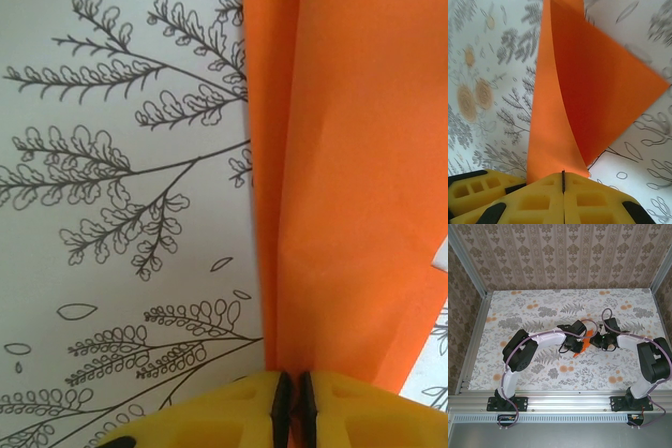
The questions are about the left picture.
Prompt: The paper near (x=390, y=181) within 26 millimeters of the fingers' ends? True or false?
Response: False.

